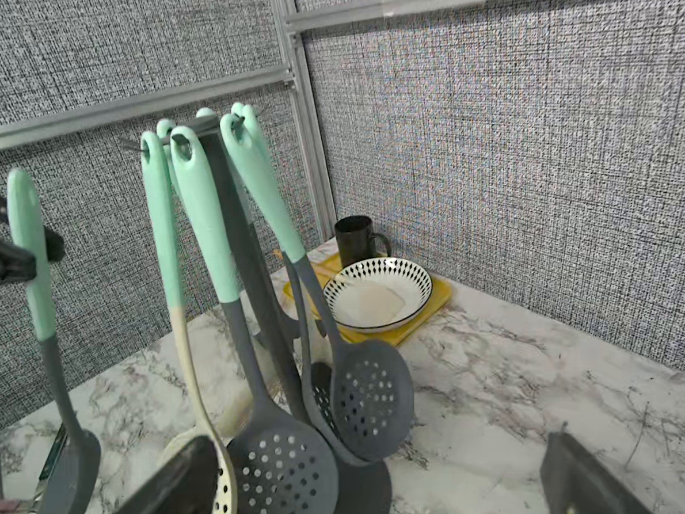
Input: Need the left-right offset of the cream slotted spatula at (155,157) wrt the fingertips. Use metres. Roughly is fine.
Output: Approximately 0.14 metres to the left.
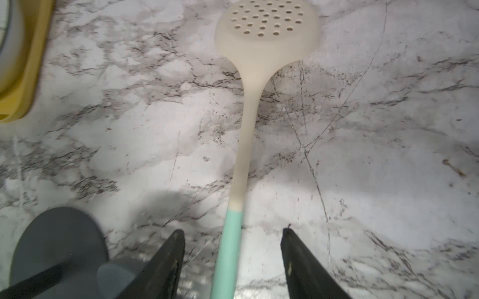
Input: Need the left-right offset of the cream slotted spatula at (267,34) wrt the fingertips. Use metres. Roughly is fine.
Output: Approximately 0.03 metres to the right.
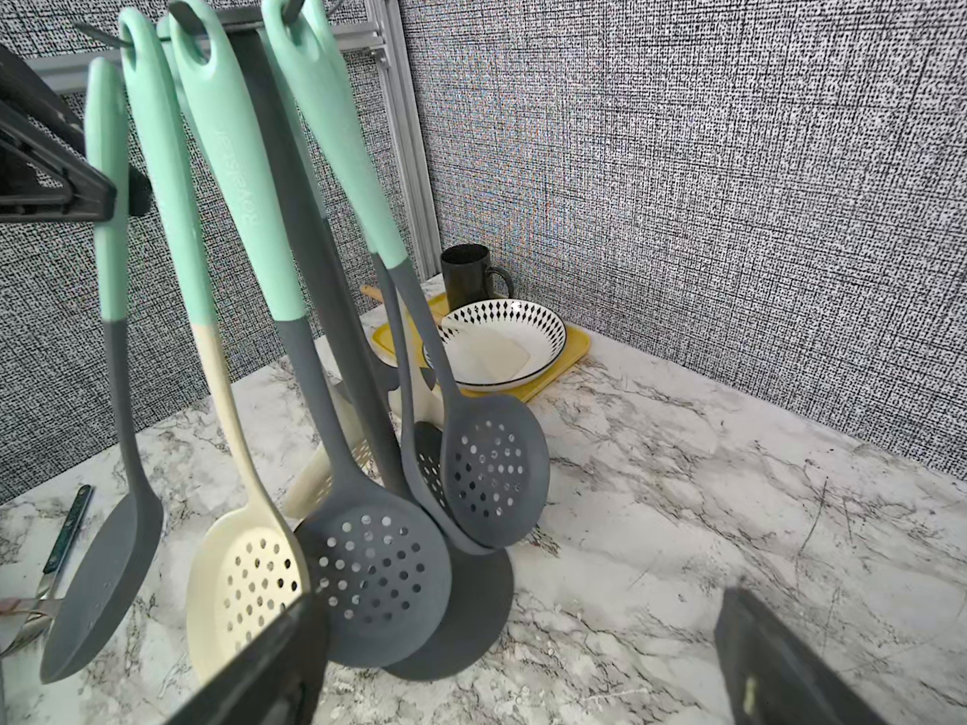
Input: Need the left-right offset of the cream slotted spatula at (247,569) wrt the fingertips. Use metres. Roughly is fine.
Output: Approximately 0.16 metres to the left.
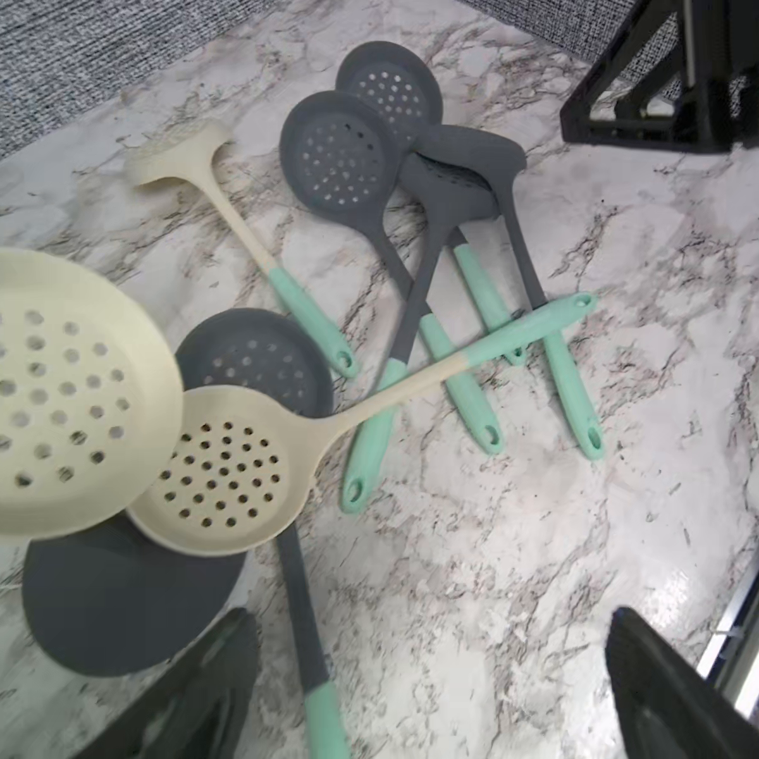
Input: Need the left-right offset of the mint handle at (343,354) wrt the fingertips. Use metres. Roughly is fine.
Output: Approximately 0.06 metres to the left.
